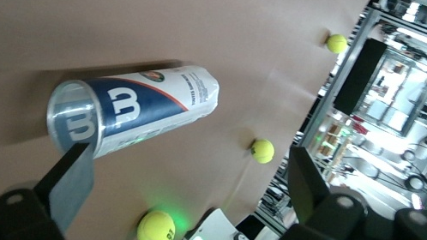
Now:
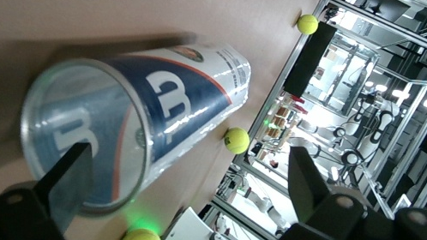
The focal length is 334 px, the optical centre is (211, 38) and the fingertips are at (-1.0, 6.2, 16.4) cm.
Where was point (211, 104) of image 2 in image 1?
[161, 109]
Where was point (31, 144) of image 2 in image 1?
[53, 126]
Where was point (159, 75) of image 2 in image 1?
[119, 89]
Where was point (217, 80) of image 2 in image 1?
[171, 94]
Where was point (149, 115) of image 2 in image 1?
[104, 111]
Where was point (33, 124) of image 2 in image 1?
[54, 115]
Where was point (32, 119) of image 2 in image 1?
[52, 112]
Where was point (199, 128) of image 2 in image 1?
[149, 123]
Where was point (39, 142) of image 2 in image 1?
[57, 125]
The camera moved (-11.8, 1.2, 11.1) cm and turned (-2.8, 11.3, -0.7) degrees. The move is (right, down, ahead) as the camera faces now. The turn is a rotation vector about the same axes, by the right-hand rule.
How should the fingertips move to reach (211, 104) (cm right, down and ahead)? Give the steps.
In image 1: (161, 109)
Lens distortion: small
Corrected for the turn = (161, 109) rotated by (2.8, -11.3, 0.7) degrees = (91, 94)
Parallax in x = 91 - 211 = -120 px
Pixels from centre = 91 - 211 = -120 px
Depth = (focal length · move right - pixels from centre · move ahead) / parallax = (334 · (-11.8) - (-120) · 11.1) / (-120) = (-3941.2 - (-1332)) / (-120) = -2609.2 / (-120) = 21.7 cm
Right of the camera = (x - centre x) · depth / focal length = (211 - 211) · 21.7 / 334 = 0.0 cm
Down from the camera = (y - centre y) · depth / focal length = (104 - 38) · 21.7 / 334 = 4.3 cm
From the fingertips = (right, down, depth) - fingertips = (0.0, 4.3, 21.7) - (-1.0, 6.2, 16.4) = (1.0, -1.9, 5.3) cm
Between the fingers? no
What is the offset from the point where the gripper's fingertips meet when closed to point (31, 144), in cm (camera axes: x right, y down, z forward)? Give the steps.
In image 1: (53, 126)
Lens distortion: small
Corrected for the turn = (53, 126) rotated by (2.8, -11.3, 0.7) degrees = (-36, 116)
Parallax in x = -36 - 31 = -67 px
Pixels from centre = -36 - 211 = -247 px
Depth = (focal length · move right - pixels from centre · move ahead) / parallax = (334 · (-11.8) - (-247) · 11.1) / (-67) = (-3941.2 - (-2741.7)) / (-67) = -1199.5 / (-67) = 17.9 cm
Right of the camera ≈ -9.8 cm
Down from the camera ≈ 5.7 cm
From the fingertips = (right, down, depth) - fingertips = (-9.8, 5.7, 17.9) - (-1.0, 6.2, 16.4) = (-8.8, -0.5, 1.5) cm
Between the fingers? no
